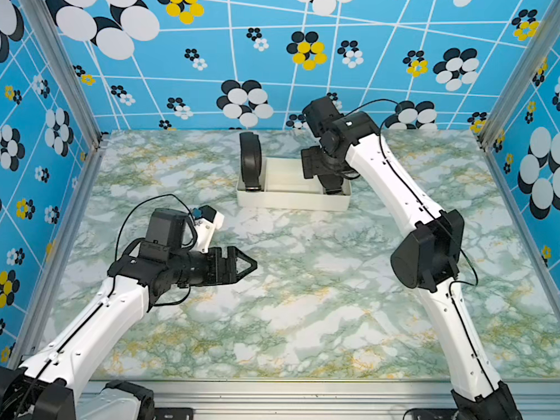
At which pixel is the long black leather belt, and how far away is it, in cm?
(251, 150), 97.0 cm
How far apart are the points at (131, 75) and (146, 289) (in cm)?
69.6
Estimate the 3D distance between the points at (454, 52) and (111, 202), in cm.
96.9
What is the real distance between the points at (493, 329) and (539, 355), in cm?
9.2
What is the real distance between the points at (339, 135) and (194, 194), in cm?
51.3
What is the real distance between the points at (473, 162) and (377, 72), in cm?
38.4
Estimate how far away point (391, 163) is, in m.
0.68
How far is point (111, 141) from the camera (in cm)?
122.8
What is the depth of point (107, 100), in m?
1.17
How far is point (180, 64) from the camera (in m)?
1.08
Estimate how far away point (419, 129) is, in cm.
125.0
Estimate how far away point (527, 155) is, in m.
1.08
